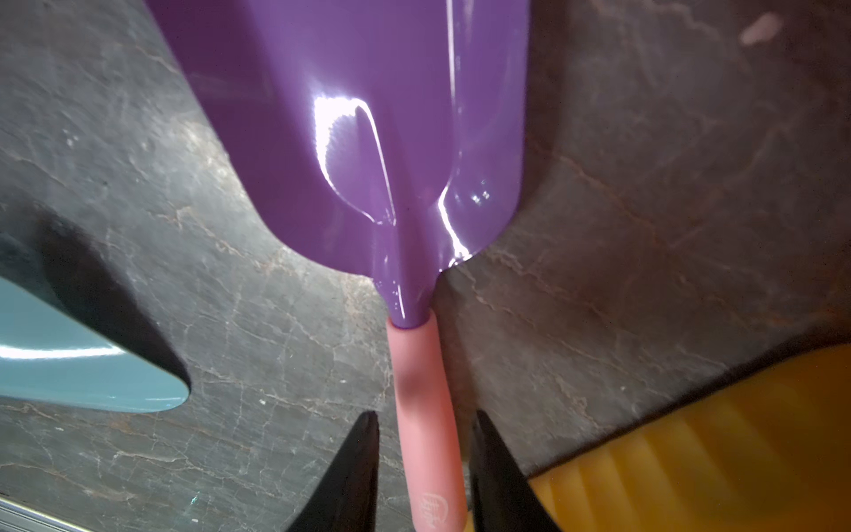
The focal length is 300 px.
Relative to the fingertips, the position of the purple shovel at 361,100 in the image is higher.
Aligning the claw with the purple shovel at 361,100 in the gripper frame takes 1.5cm to the left and 8.8cm up.
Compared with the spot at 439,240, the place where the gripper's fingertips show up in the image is lower.
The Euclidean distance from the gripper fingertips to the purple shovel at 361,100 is 9.2cm.
